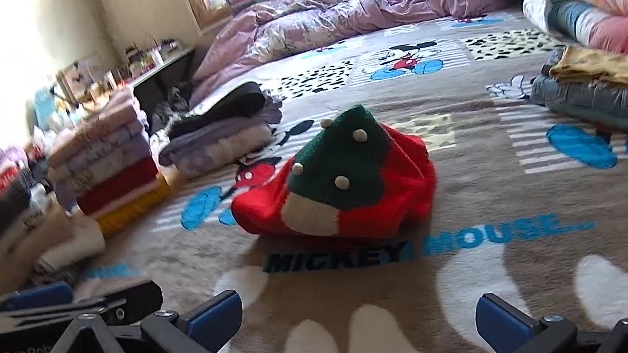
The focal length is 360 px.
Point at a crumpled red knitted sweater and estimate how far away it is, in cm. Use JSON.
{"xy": [388, 194], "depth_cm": 33.4}
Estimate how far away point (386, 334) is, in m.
0.31
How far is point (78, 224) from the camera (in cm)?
53.3
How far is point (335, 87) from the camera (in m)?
0.90
